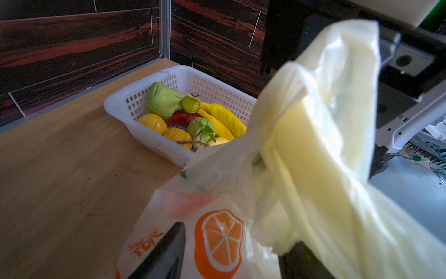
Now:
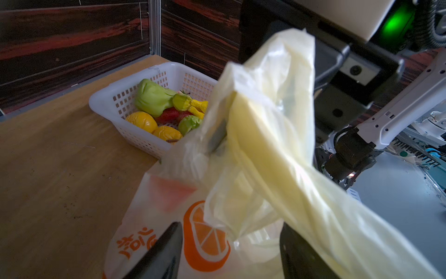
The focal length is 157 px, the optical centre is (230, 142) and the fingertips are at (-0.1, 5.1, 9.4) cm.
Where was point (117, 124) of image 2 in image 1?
[129, 126]
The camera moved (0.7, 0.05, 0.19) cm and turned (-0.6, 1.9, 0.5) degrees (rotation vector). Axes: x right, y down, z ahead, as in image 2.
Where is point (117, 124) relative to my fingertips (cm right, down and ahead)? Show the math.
Same point in image 1: (129, 126)
Lens distortion: small
Without the rotation = (129, 126) rotated by (0.6, -1.9, -0.5) degrees = (121, 125)
Parallax in x = 121 − 117 = 4 px, too small to triangulate
Estimated depth ≈ 25.6 cm
Right of the camera ≈ -18.5 cm
Down from the camera ≈ -2.6 cm
From the fingertips = (right, down, depth) − fingertips = (-18.5, -2.6, 25.6) − (-0.1, 5.1, 9.4) = (-18.4, -7.7, 16.2) cm
Between the fingers? no
